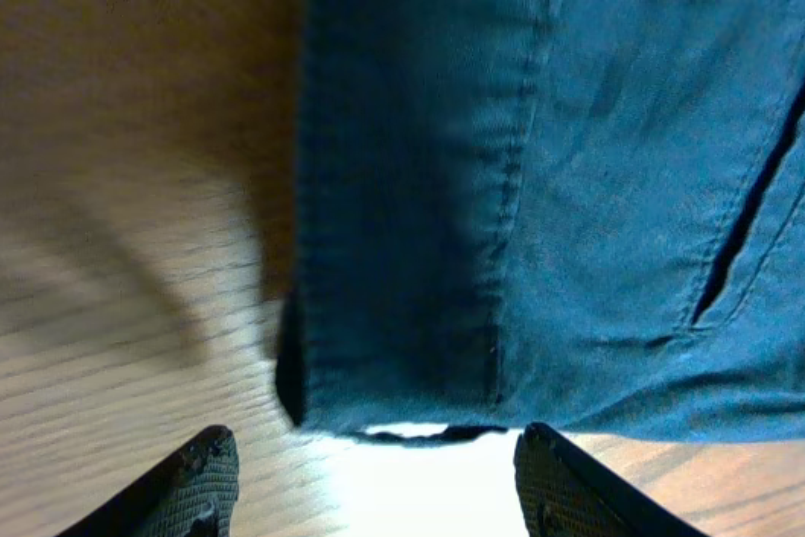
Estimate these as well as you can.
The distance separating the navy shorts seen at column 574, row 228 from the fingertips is 5.8cm.
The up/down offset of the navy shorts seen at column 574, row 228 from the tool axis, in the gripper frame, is 3.7cm up.
